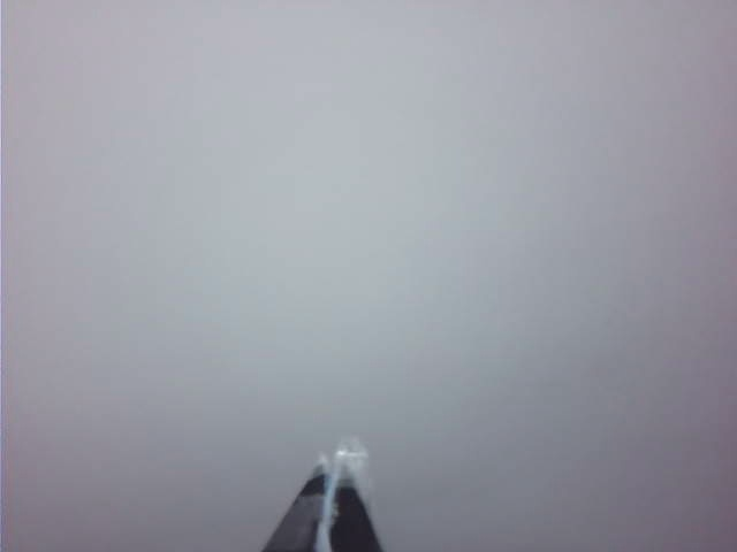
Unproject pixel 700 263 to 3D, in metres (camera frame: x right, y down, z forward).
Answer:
(0.217, -0.007, 0.351)

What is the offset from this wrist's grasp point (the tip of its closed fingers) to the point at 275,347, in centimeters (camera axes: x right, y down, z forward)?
(-5.8, 1.2, 25.6)

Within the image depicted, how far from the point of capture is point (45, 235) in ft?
1.14

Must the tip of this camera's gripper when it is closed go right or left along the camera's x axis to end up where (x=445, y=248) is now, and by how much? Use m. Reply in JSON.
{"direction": "right", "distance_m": 0.055}

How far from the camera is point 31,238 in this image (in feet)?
1.14

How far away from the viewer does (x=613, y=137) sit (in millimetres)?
344

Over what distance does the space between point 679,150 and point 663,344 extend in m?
0.13

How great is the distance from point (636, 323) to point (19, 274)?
16.28 inches

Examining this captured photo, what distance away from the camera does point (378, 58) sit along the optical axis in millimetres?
339

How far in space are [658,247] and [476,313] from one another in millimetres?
128

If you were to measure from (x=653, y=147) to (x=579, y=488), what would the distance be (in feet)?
0.77

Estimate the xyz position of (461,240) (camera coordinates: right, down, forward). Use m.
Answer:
(0.057, -0.022, 0.347)

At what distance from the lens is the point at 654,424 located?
36.1 centimetres

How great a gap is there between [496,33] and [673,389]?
26.5 centimetres

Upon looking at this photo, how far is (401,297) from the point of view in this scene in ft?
1.15

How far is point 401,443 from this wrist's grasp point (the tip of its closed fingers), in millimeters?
276

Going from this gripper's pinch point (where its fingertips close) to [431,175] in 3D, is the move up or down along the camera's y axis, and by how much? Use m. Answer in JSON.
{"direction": "up", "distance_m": 0.102}

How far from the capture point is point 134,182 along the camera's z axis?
13.66 inches

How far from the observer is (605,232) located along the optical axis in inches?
13.69

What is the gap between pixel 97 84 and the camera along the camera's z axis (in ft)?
1.13

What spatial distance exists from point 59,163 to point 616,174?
1.206 ft

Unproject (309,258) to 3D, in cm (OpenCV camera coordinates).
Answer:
(-4.4, -1.1, 34.7)
